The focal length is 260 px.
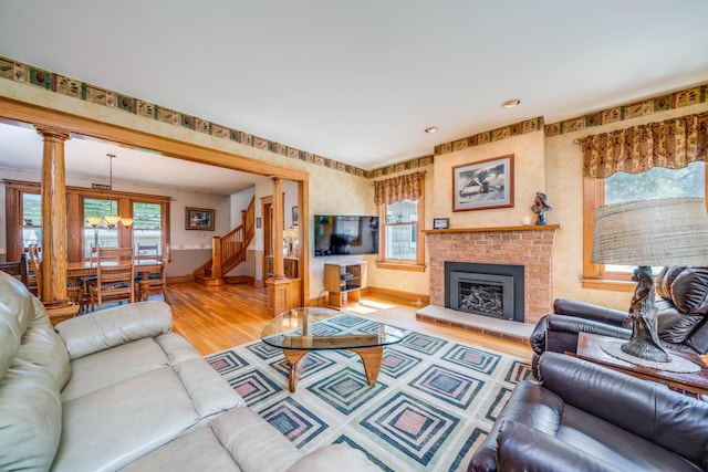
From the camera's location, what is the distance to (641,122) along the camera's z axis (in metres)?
2.79

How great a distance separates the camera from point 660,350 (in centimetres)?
133

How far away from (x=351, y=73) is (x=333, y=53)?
0.90ft

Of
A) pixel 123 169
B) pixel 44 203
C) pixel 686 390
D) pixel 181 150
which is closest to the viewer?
pixel 686 390

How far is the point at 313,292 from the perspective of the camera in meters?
4.44

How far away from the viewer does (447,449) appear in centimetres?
148

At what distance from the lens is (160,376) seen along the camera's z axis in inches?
51.8

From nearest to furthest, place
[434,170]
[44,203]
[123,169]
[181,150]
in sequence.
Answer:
1. [44,203]
2. [181,150]
3. [434,170]
4. [123,169]

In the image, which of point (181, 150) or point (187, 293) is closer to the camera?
point (181, 150)

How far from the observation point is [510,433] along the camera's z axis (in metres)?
0.81

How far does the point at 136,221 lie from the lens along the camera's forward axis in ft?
20.7

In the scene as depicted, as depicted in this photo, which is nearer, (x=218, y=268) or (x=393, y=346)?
(x=393, y=346)

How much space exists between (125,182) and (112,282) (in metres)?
3.75

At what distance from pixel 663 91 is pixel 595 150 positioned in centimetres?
68

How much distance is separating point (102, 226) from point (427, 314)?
688cm

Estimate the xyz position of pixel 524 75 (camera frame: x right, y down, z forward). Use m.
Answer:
(1.52, -1.42, 2.33)

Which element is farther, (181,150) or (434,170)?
(434,170)

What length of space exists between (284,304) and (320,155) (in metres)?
2.50

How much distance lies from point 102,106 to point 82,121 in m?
0.23

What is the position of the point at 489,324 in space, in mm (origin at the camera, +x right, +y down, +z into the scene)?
(1673, 1092, 3238)

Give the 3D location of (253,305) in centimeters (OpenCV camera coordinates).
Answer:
(-173, 121, 454)

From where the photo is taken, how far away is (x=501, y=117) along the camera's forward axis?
3150mm

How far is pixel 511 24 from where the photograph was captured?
1.77 meters
